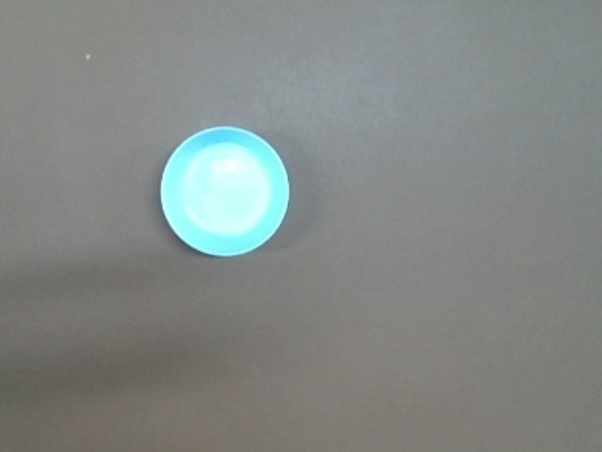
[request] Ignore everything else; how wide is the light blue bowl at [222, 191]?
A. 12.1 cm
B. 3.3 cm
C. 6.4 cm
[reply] A
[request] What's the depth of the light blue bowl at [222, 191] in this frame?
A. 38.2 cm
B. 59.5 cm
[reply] B
